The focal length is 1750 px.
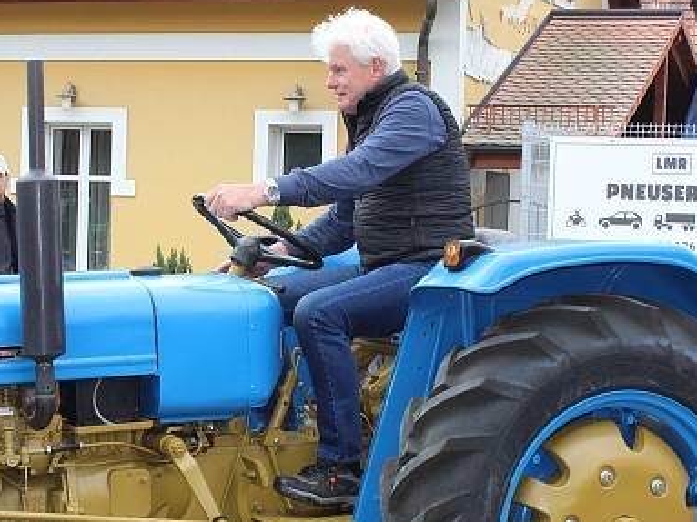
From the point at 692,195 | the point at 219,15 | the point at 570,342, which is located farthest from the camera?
the point at 219,15

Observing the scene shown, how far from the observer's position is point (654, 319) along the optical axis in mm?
4729

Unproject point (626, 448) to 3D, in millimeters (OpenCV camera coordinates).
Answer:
(745, 502, 4702)

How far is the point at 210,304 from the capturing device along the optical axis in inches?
184

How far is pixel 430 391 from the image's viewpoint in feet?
15.3

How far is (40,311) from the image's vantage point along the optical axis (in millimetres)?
4195

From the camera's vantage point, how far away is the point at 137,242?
1745cm

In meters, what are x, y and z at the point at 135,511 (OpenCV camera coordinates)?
(-0.57, 0.67, 4.66)

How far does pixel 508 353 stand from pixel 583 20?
16.0 meters

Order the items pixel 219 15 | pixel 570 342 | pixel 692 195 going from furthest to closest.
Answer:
pixel 219 15, pixel 692 195, pixel 570 342

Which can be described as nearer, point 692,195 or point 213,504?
point 213,504

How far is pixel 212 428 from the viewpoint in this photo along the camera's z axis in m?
4.80

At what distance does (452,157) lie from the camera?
4.94m

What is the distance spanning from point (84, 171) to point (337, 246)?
41.3 feet

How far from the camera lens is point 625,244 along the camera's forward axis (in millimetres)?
4722

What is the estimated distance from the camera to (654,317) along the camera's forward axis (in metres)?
4.74

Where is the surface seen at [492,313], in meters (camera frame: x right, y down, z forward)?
(0.39, 0.14, 4.71)

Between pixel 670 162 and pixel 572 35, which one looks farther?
pixel 572 35

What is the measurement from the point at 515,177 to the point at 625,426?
12736 millimetres

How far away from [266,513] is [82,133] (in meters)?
13.3

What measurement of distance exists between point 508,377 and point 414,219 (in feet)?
2.21

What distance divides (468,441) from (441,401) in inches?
4.9

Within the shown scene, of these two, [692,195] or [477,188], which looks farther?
[477,188]
